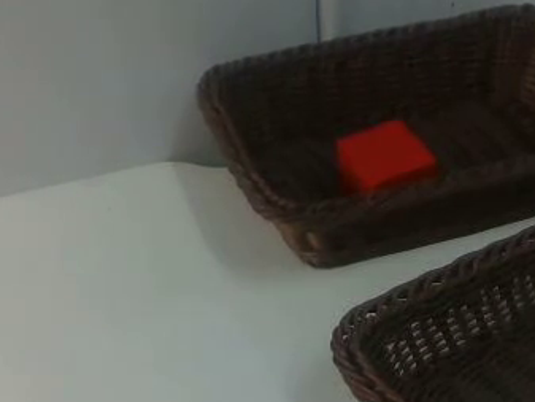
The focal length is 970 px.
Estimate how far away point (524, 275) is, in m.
0.574
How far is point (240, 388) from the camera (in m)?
0.571
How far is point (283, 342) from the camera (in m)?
0.600
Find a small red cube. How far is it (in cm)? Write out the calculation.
Location: (381, 156)
Opposite edges: (340, 166), (424, 145)
Span in pixels = sqrt((424 - 340)**2 + (166 - 145)**2) = 87 px
Actual span ~ 5.6 cm
Distance from the camera = focal length * actual span / span in pixels = 970 * 5.6 / 87 = 62.4 cm
